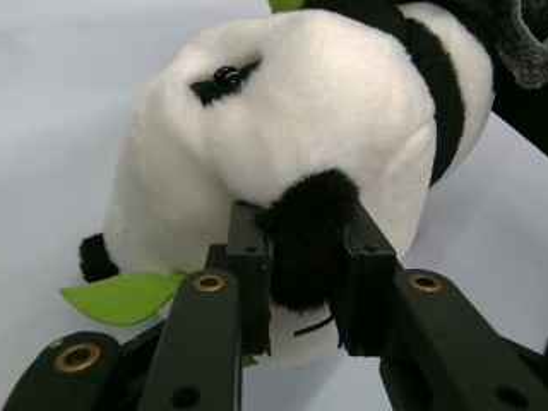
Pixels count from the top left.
Query: Find a green leaf and give the pixel. (Use "n/a" if it's out of view.)
Result: <124, 297>
